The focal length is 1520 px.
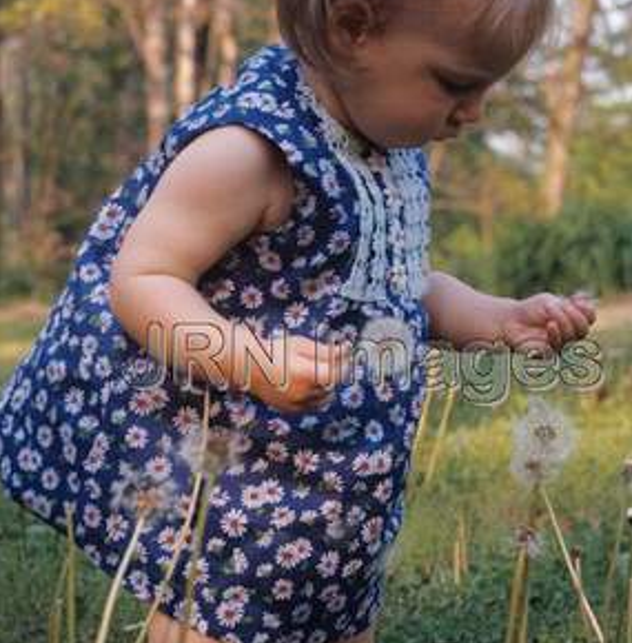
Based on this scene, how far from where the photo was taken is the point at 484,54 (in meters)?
2.30

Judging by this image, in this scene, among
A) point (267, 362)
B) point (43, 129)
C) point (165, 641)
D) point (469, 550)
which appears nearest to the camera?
point (267, 362)

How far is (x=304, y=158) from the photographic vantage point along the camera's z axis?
91.5 inches

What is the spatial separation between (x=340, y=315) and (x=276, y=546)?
0.38 meters

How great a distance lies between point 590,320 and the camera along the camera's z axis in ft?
8.03

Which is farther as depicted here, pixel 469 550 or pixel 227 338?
pixel 469 550

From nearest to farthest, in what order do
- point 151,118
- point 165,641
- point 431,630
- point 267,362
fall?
point 267,362 < point 165,641 < point 431,630 < point 151,118

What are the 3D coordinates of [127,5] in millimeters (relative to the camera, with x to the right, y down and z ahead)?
(-2057, -3451, 16754)

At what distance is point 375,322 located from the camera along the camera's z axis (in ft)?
7.73

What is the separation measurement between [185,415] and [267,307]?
0.22 m

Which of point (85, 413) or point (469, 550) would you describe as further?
point (469, 550)

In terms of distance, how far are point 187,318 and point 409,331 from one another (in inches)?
20.6

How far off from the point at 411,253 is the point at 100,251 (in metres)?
0.53

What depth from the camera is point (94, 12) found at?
615 inches

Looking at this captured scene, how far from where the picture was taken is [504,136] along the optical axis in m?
17.5

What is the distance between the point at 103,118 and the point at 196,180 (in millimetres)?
23141

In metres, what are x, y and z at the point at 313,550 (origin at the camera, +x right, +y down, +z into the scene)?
(0.00, 0.36, 2.39)

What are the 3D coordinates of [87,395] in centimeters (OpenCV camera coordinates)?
(-37, 12, 245)

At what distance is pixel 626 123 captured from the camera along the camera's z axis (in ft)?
52.6

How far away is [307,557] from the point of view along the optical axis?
239 centimetres

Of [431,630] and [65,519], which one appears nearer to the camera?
[65,519]

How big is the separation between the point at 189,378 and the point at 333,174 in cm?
39

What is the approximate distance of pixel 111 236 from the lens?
2530 mm
